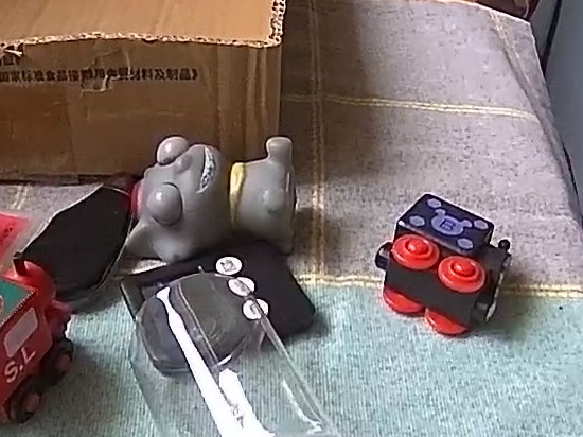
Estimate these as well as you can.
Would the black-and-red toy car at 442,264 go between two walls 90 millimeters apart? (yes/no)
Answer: yes
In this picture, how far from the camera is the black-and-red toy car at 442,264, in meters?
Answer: 0.313 meters
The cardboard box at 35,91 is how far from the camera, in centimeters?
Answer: 34.9 centimeters
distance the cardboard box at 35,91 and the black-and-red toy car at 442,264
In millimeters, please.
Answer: 198 millimeters
